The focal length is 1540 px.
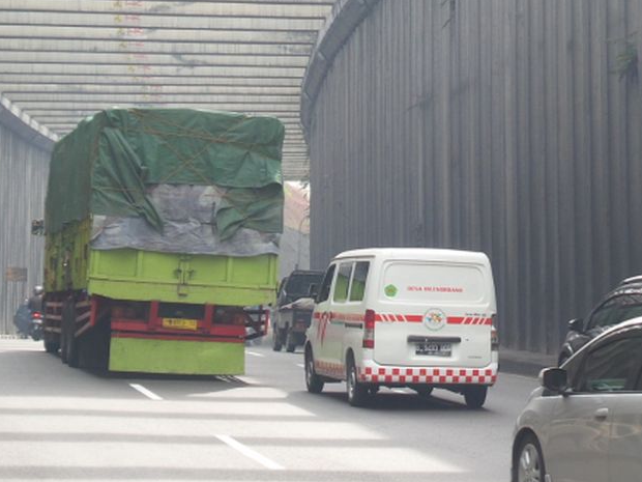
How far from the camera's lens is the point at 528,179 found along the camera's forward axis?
33.8 meters

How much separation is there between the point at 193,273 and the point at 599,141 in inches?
437

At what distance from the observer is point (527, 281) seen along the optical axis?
33476mm

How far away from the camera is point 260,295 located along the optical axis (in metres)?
22.0

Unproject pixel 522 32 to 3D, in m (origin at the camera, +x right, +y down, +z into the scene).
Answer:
(4.49, -4.65, 34.08)

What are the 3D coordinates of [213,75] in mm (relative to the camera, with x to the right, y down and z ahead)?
(-4118, -6391, 59689)

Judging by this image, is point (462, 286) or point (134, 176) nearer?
point (462, 286)

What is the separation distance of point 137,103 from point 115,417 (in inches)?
1982

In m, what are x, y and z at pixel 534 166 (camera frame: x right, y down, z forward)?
(4.66, -1.63, 33.28)

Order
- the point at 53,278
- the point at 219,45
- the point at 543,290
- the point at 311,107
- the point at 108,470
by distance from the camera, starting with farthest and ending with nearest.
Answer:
1. the point at 311,107
2. the point at 219,45
3. the point at 543,290
4. the point at 53,278
5. the point at 108,470

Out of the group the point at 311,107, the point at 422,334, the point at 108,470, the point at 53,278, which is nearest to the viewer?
the point at 108,470

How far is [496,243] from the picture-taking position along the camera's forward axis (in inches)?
1414

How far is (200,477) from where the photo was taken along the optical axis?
39.5 feet

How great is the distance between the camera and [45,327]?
2914 centimetres

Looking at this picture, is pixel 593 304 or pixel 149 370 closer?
pixel 149 370

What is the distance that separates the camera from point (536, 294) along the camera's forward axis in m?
32.9

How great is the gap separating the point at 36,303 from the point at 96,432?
29.0 m

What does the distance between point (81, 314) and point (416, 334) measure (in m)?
7.27

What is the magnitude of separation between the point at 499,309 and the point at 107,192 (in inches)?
595

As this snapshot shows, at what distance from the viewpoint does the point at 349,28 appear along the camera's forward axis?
51.4m

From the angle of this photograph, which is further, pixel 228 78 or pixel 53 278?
pixel 228 78

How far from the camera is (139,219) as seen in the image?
21.9 m

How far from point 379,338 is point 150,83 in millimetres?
44268
